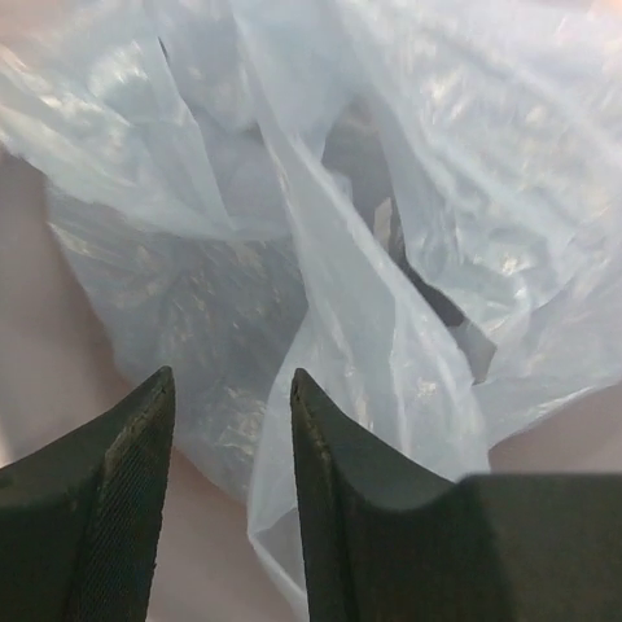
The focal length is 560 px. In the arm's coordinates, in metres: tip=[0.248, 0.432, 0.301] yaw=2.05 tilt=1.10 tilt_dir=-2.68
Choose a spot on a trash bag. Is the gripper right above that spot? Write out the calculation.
Trash bag: pixel (500, 126)
Where the gripper would land: (233, 419)
Gap right in the image ≈ 0.059 m
Gap up in the image ≈ 0.053 m
Image right, in the arm's axes = (cos(yaw), sin(yaw)) = (cos(2.05), sin(2.05)) = (-0.461, 0.887)
Image up, in the arm's axes = (-sin(yaw), cos(yaw)) = (-0.887, -0.461)
Move = gap right × image right + gap up × image up = 0.059 × (-0.461, 0.887) + 0.053 × (-0.887, -0.461) = (-0.074, 0.028) m
New position = tip + move = (0.248, 0.432) + (-0.074, 0.028) = (0.174, 0.460) m
Length of the move = √((-0.074)² + 0.028²) = 0.079 m
Lined up (within 0.02 m)? 0.079 ≥ 0.02, so no
